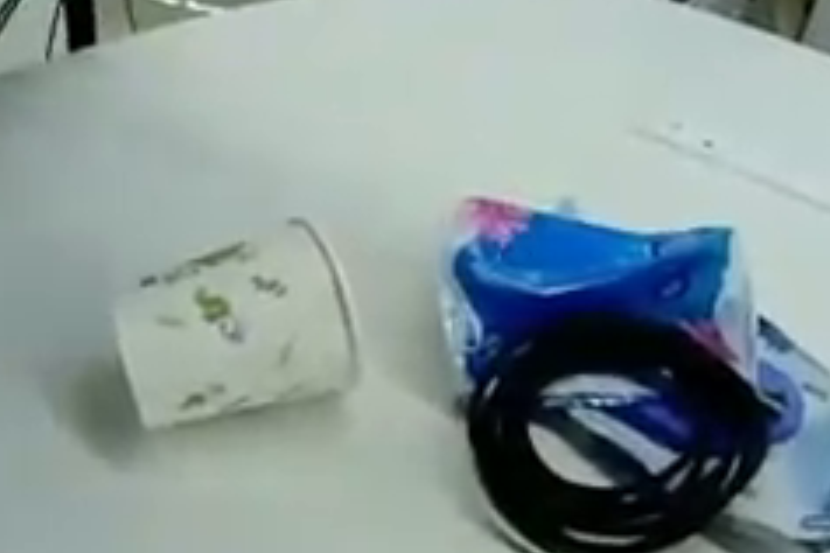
Question: Once the picture is given a quarter turn to the left, is the paper cup positioned higher or lower than the blue plastic packet near (523, 264)?
[a] higher
[b] lower
Answer: [b] lower

Question: If you packed items into a bag while scanning the picture left to right, would the paper cup go in after the blue plastic packet near (523, 264)?
[a] yes
[b] no
Answer: [b] no

